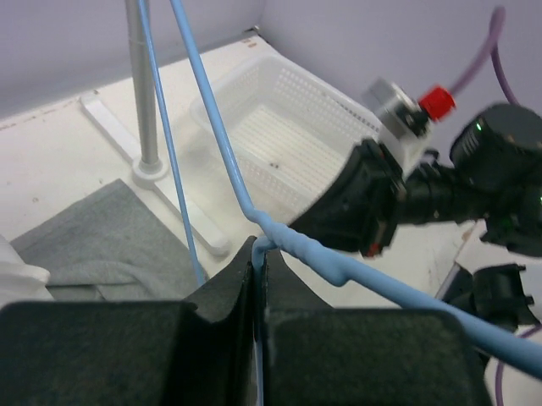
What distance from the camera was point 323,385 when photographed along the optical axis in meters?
0.03

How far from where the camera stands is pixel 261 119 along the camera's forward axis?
2.248ft

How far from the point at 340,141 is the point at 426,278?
31.4 cm

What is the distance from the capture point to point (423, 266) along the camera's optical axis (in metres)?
0.61

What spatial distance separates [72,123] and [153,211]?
22.1 cm

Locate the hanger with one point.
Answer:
(296,246)

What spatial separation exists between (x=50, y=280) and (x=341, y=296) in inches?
16.17

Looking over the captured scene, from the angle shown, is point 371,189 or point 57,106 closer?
point 371,189

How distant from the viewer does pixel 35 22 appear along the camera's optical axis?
0.50 m

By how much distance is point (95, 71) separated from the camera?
0.63 meters

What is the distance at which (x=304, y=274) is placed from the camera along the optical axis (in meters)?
0.54

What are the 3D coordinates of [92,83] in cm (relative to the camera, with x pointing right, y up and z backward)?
(-34.9, 23.3, -62.1)

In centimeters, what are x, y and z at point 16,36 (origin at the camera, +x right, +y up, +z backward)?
(-39.4, 25.6, -49.6)

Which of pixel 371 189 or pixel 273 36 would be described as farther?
pixel 273 36

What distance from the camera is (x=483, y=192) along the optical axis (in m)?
0.29

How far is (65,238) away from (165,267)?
143 mm

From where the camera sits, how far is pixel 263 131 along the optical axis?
0.67 metres

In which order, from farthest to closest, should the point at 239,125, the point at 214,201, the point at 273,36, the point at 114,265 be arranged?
the point at 273,36 > the point at 239,125 > the point at 214,201 > the point at 114,265
